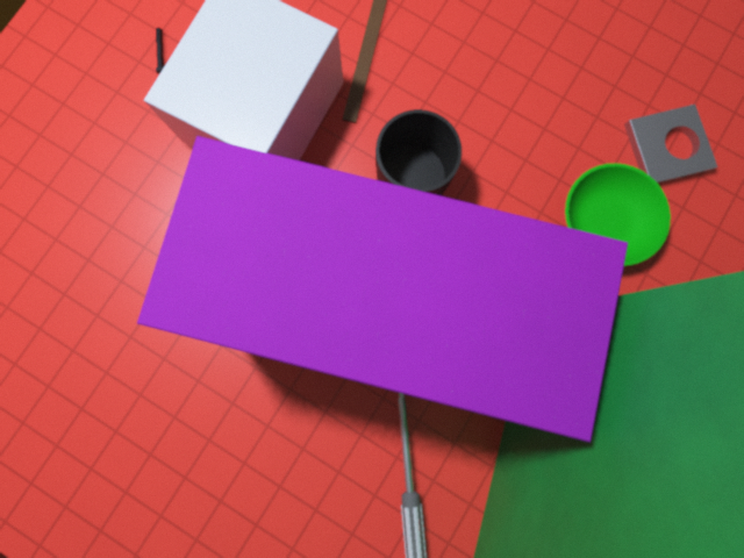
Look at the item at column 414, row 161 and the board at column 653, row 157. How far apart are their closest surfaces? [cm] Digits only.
17
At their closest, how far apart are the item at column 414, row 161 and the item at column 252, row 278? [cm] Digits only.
3
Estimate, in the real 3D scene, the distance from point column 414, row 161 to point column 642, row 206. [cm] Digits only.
20
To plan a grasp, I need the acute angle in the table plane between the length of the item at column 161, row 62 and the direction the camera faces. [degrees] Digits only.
6
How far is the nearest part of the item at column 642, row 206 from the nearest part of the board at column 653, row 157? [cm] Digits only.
1
